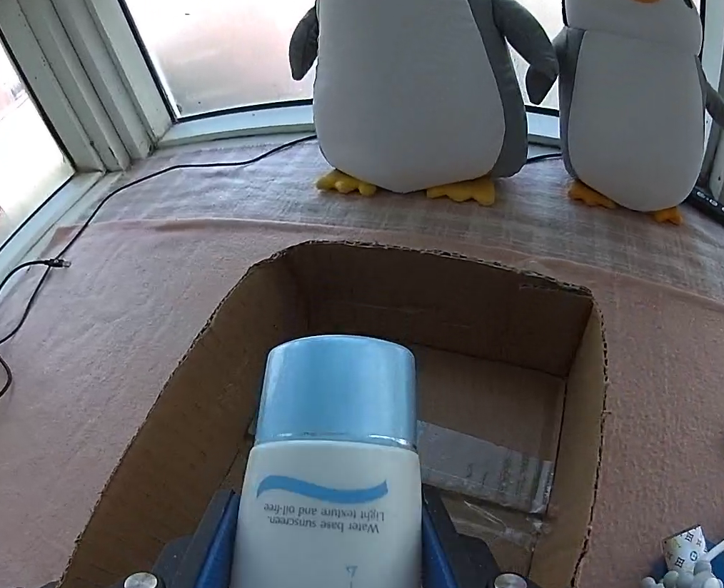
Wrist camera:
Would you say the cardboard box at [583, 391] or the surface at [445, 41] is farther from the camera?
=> surface at [445, 41]
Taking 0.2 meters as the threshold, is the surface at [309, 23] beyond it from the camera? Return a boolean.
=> True
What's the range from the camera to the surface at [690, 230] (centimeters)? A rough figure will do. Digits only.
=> 30
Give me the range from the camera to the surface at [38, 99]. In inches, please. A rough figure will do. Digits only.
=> 17
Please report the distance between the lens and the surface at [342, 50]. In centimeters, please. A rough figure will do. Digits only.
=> 30
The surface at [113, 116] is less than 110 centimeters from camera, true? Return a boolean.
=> True
